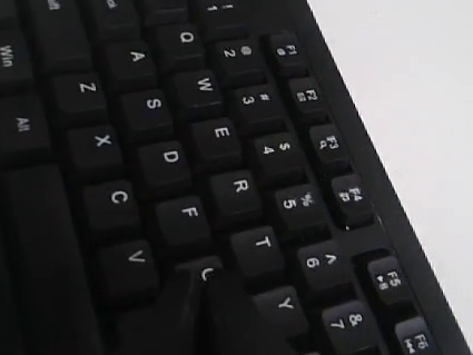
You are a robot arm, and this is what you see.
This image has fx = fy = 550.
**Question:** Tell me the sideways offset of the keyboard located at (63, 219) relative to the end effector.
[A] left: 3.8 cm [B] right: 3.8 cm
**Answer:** A

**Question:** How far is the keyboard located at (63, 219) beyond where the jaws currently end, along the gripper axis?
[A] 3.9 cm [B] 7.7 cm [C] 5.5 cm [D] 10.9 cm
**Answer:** A

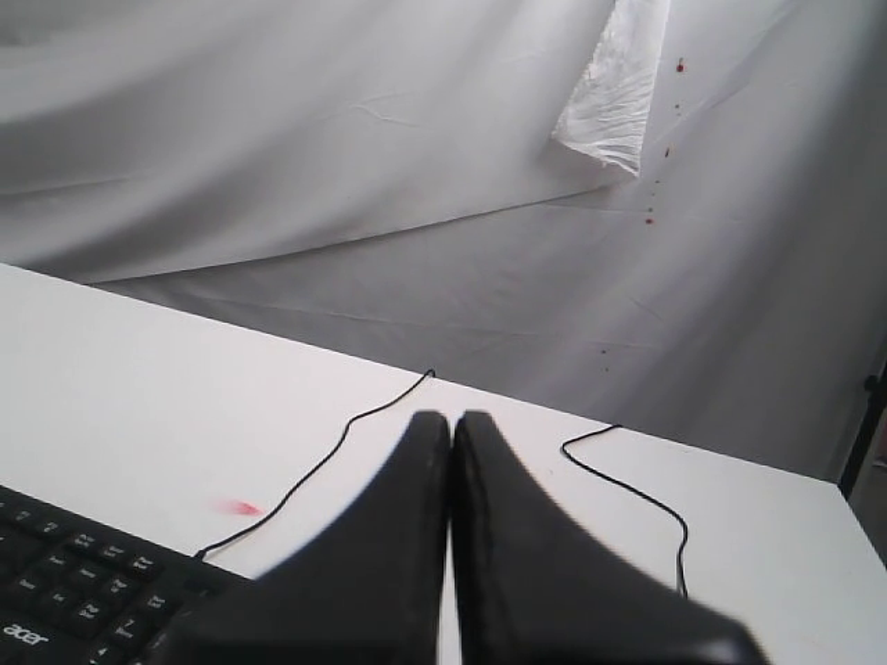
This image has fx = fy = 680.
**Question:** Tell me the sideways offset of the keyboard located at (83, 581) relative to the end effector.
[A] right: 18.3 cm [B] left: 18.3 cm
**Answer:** B

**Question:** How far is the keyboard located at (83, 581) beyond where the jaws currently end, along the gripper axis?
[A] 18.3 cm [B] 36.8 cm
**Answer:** A

